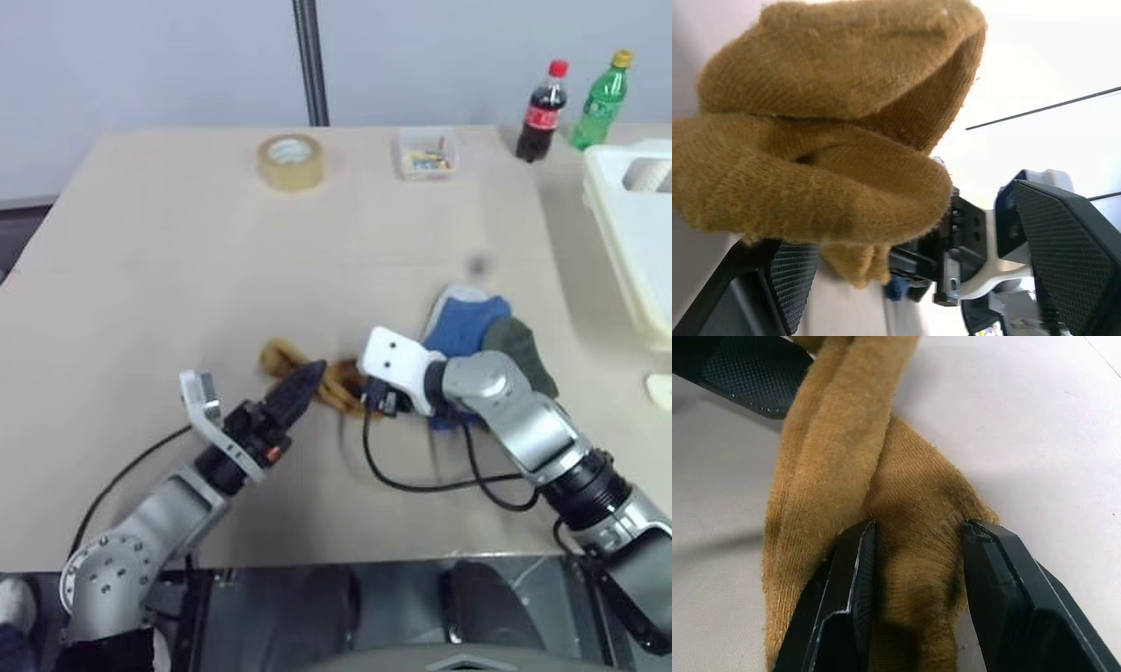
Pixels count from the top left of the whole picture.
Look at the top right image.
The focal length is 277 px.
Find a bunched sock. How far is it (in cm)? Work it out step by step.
Position in the image: (826, 139)
Edge pixels: (697, 97), (933, 148)
Apparent span = sqrt((933 - 697)^2 + (148 - 97)^2) = 241 px
Physical span: about 6.3 cm
Distance = focal length * physical span / apparent span = 277 * 6.3 / 241 = 7.2 cm
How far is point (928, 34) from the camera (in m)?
0.060
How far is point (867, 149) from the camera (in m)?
0.071
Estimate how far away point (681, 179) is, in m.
0.057
